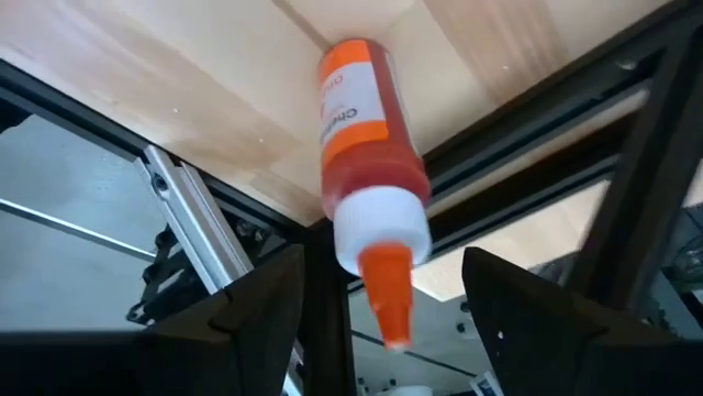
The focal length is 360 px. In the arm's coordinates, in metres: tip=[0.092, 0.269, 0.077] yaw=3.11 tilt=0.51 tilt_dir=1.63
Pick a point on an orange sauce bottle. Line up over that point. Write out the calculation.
Orange sauce bottle: pixel (357, 121)
Going straight down, the gripper lands at: (364, 82)
Offset right in the image ≈ -0.008 m
Offset up in the image ≈ 0.022 m, ignoring height (the point only appears below the landing spot because of the viewpoint)
Image right, in the arm's axes = (cos(yaw), sin(yaw)) = (cos(3.11), sin(3.11)) = (-1.000, 0.032)
Image up, in the arm's axes = (-sin(yaw), cos(yaw)) = (-0.032, -1.000)
Move = offset right · image right + offset up · image up = -0.008 · (-1.000, 0.032) + 0.022 · (-0.032, -1.000) = (0.007, -0.022) m
Goal = tip + move = (0.092, 0.269) + (0.007, -0.022) = (0.099, 0.247) m
Length of the move = √(0.007² + (-0.022)²) = 0.023 m
Lined up already (within 0.02 m)? 0.023 ≥ 0.02, so no
